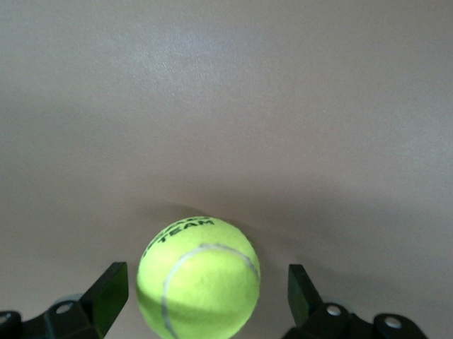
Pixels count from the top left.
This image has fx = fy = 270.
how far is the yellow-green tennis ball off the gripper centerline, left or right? 0.3 cm to the left
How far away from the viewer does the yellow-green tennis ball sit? 13.1 cm
